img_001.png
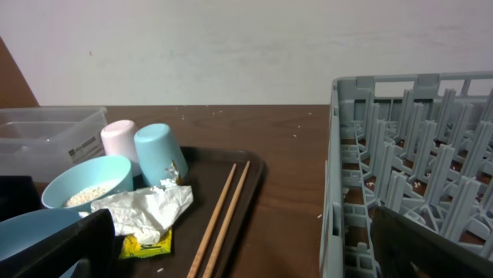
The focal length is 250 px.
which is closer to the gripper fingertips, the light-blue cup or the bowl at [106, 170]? the light-blue cup
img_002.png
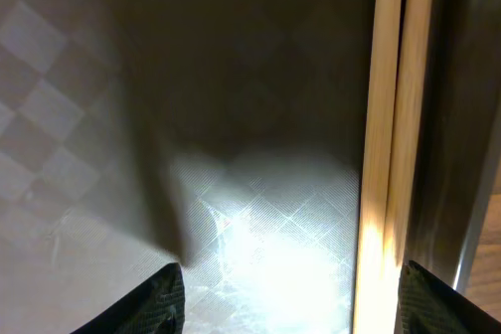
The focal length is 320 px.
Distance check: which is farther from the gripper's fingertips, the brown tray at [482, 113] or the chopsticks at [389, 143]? the brown tray
